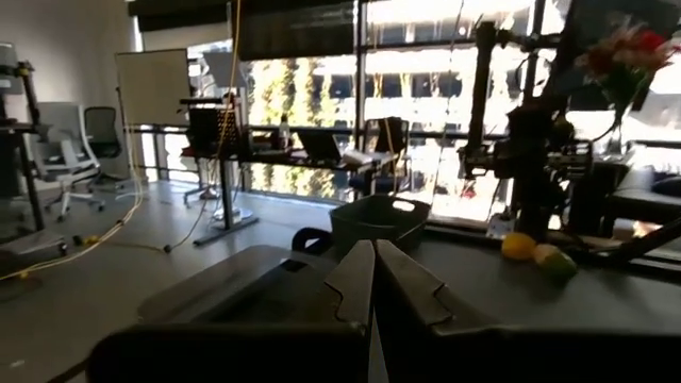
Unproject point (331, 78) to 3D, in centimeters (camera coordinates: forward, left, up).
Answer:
(334.6, 11.8, 114.1)

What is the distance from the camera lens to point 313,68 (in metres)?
3.389

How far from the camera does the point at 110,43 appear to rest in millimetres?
3930

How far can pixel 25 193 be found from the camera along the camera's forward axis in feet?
9.726

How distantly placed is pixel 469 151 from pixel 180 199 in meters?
4.006

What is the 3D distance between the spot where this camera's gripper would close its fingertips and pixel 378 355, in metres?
0.326

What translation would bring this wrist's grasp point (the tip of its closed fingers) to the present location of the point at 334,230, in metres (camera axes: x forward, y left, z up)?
(0.529, 0.027, -0.045)

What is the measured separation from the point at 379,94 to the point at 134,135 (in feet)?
10.158

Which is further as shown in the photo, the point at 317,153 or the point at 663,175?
the point at 317,153

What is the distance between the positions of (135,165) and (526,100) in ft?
15.664

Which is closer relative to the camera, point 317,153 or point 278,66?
point 317,153

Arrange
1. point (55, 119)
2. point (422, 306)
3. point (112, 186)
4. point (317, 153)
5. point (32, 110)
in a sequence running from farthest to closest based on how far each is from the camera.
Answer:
point (112, 186), point (55, 119), point (32, 110), point (317, 153), point (422, 306)

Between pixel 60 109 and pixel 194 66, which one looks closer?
pixel 194 66

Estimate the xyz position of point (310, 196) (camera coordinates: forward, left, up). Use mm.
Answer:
(3689, 357, -8)

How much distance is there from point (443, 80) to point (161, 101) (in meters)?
2.402

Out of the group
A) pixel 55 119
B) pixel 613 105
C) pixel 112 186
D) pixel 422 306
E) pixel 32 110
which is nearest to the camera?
pixel 422 306

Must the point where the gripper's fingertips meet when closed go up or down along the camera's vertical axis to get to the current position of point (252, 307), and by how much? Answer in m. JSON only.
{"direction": "down", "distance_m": 0.136}

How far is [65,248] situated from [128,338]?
3.462 m

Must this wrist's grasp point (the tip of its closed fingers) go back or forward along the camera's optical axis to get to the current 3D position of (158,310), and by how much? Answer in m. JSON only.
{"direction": "forward", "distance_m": 0.246}

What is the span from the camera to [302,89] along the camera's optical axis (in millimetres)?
3481

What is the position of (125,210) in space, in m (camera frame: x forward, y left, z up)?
(3.655, 2.336, -0.156)

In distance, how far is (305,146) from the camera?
236.2 cm

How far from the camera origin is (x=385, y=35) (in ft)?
9.980

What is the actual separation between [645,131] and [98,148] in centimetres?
519.1

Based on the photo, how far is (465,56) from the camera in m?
2.873

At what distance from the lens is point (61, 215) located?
342.0 cm

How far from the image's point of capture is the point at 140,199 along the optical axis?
4.014 metres
